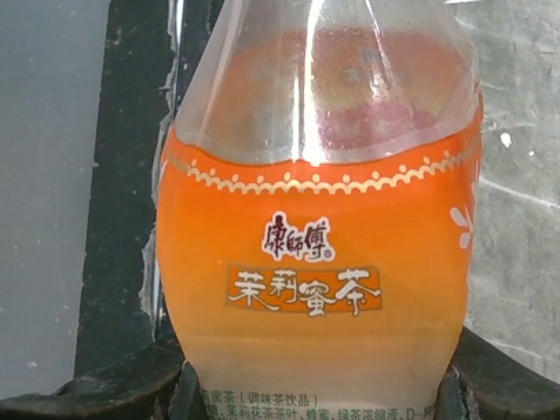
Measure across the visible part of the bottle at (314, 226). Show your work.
Actual size ≈ 5.1 cm
Edges: (158, 212), (470, 241)
Apparent size = sqrt((470 - 158)^2 + (241 - 212)^2) = 313 px
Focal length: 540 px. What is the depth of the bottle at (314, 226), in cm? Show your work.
Depth = focal length * actual size / apparent size = 540 * 5.1 / 313 = 8.8 cm
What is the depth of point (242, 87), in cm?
8.6
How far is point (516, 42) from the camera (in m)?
0.30
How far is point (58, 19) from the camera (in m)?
0.37
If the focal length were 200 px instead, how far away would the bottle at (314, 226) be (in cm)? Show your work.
Depth = focal length * actual size / apparent size = 200 * 5.1 / 313 = 3.3 cm
